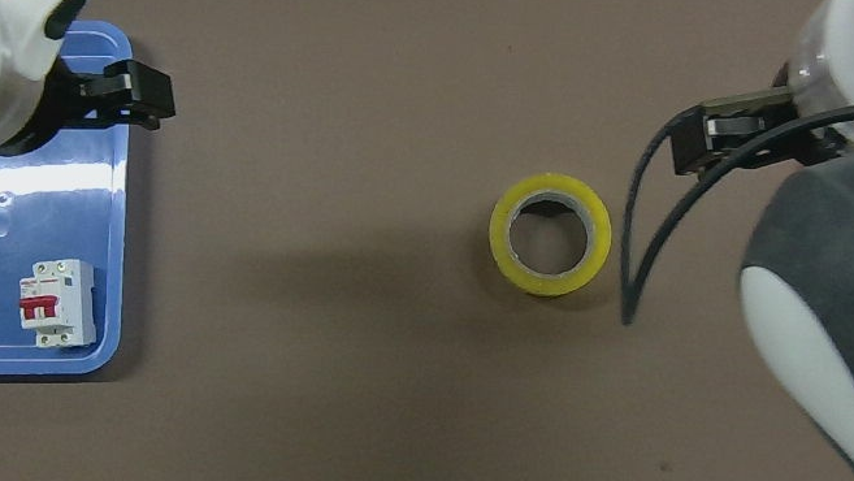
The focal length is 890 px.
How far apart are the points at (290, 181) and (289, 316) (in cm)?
13.2
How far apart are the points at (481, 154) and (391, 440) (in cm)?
28.7
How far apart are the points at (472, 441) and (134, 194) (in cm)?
39.5
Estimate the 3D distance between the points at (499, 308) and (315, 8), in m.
0.35
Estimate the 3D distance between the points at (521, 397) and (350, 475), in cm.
17.7
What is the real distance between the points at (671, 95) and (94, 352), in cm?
59.7
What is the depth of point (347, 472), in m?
0.84
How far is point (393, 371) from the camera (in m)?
0.84
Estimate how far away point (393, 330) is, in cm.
84.5
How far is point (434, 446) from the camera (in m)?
0.84
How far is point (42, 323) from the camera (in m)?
0.78
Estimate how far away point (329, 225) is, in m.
0.86
